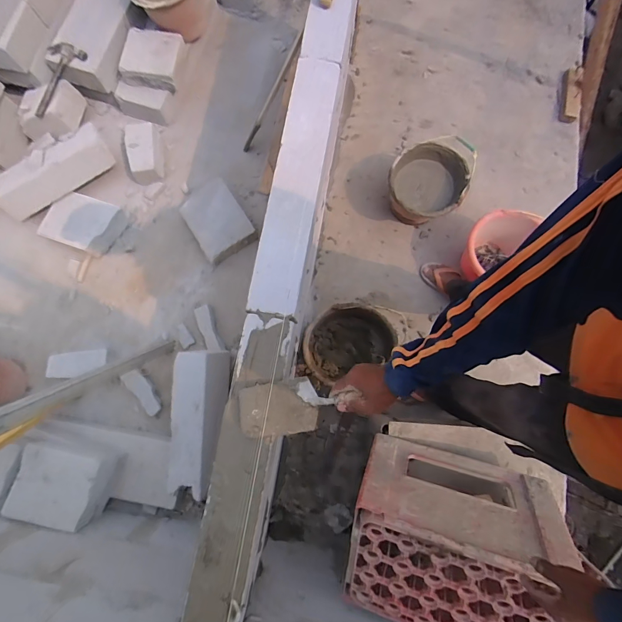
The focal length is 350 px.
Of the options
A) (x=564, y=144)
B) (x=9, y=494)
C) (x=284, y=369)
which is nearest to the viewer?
(x=284, y=369)

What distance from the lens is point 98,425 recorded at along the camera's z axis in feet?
4.097

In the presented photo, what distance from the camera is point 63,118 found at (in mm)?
1366

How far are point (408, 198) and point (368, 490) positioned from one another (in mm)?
965

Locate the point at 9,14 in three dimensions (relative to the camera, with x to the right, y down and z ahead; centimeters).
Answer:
(-104.8, -103.0, 121.1)

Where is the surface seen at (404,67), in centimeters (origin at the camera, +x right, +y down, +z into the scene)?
(42.4, -110.7, 158.9)

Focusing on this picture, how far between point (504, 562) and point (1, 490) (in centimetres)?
136.2

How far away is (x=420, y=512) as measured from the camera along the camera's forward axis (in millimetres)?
761

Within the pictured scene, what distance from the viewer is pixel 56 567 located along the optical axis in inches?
33.31

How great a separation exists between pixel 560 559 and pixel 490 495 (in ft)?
0.830

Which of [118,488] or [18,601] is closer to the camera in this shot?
[18,601]

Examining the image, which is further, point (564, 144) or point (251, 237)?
point (564, 144)

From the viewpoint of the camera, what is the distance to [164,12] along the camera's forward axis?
1.313m

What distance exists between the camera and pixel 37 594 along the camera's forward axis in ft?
2.462

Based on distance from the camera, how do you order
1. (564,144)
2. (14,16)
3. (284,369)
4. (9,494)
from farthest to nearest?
(564,144)
(14,16)
(9,494)
(284,369)

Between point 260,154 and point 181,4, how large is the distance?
0.595 metres

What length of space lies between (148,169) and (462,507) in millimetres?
1503

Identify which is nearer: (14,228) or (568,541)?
(568,541)

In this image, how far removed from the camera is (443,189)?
132.8 centimetres

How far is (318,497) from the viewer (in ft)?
4.007

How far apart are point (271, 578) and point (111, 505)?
2.024 ft

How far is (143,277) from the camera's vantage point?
132.2 cm

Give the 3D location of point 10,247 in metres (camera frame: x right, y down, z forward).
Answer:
(-1.211, -0.254, 1.405)
